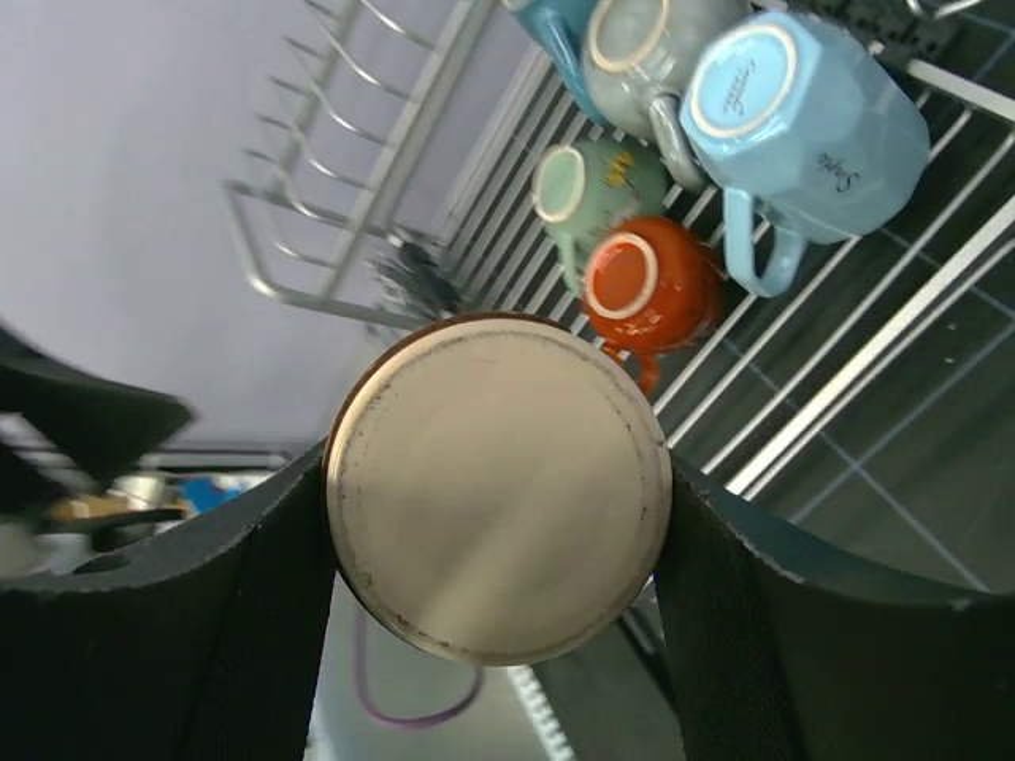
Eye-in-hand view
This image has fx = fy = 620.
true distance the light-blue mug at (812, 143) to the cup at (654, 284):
11.0 centimetres
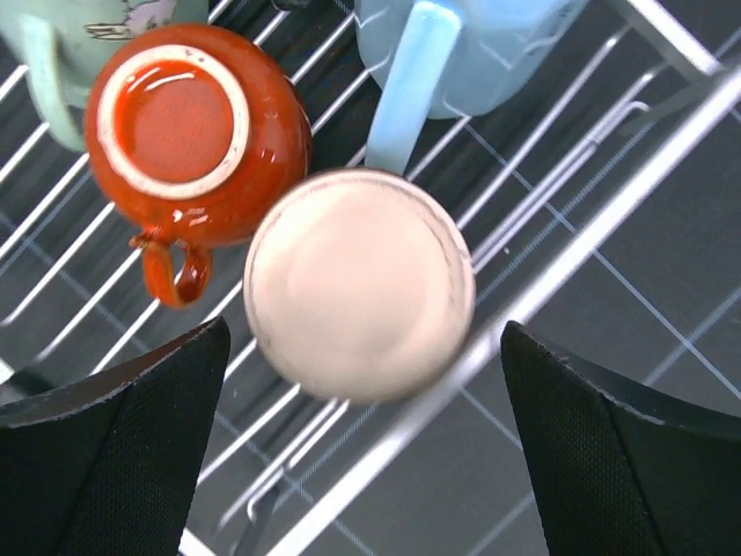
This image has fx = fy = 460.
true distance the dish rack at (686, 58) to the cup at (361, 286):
16.6 centimetres
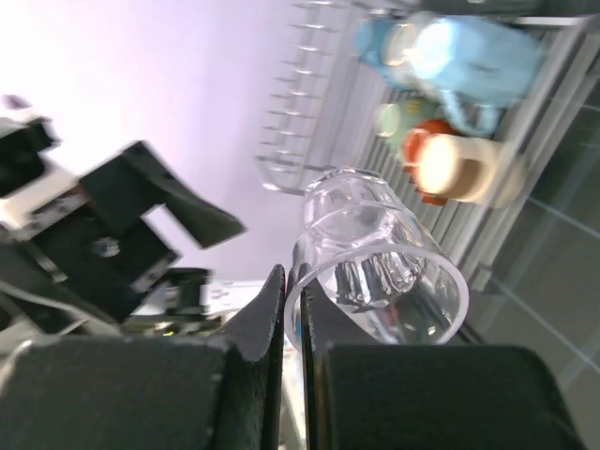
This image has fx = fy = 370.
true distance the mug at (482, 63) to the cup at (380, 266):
31.2 centimetres
